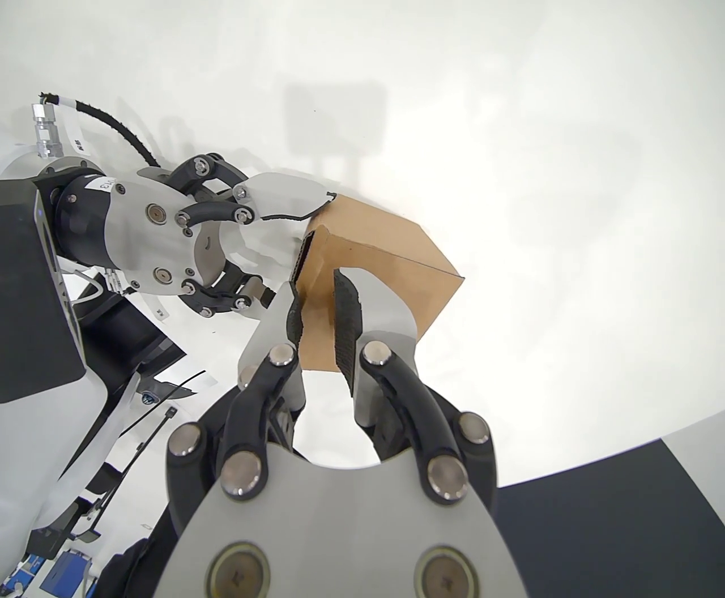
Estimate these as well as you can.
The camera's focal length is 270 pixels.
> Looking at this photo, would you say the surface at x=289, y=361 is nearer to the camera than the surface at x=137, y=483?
yes
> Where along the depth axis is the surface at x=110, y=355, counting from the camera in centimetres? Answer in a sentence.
The distance from the camera to the surface at x=110, y=355 is 58.5 cm.
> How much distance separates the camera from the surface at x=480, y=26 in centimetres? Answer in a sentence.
Along the camera's viewing axis, the surface at x=480, y=26 is 14.8 cm out.
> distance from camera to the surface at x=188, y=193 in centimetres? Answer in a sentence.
The z-distance from the camera to the surface at x=188, y=193 is 15.5 cm.
